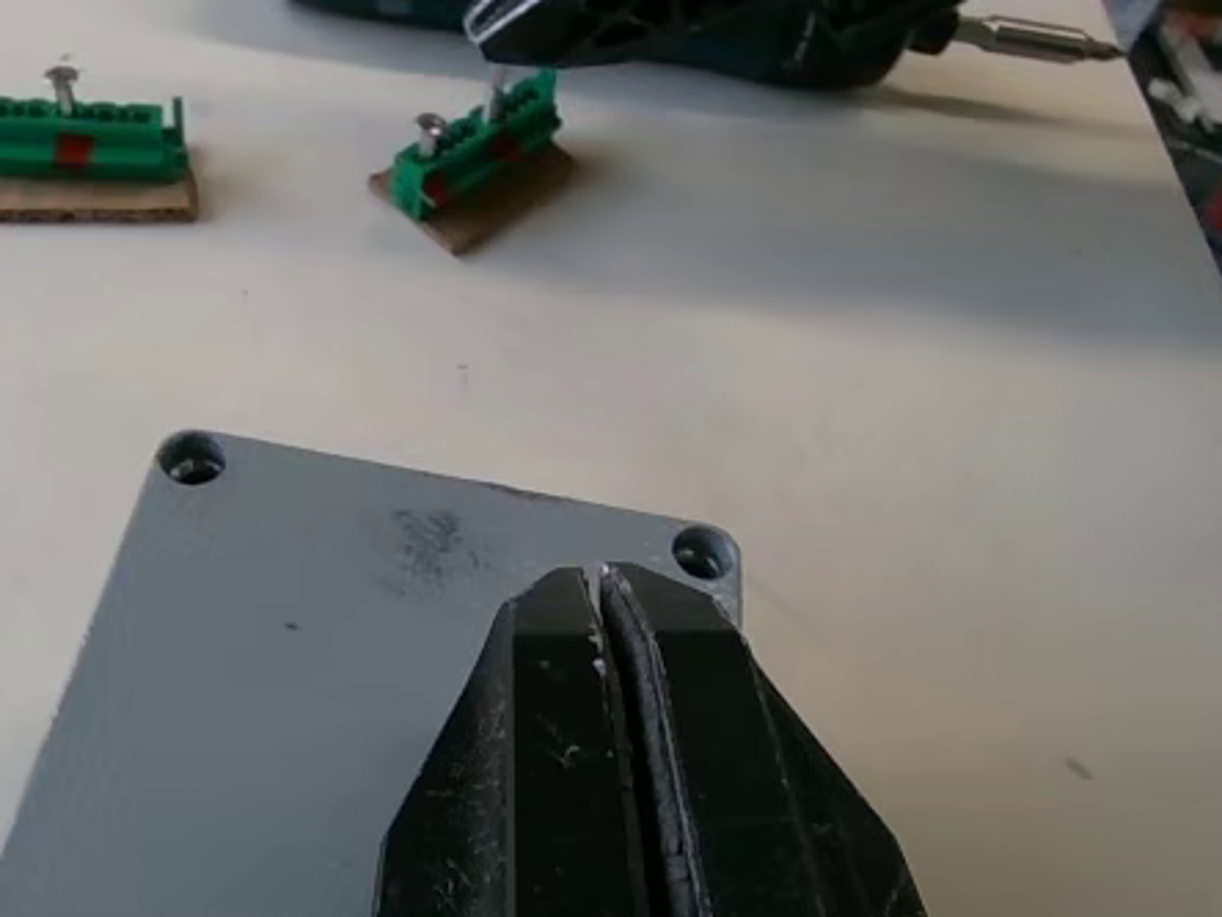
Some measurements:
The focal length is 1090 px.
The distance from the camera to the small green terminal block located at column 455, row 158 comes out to 23 cm.
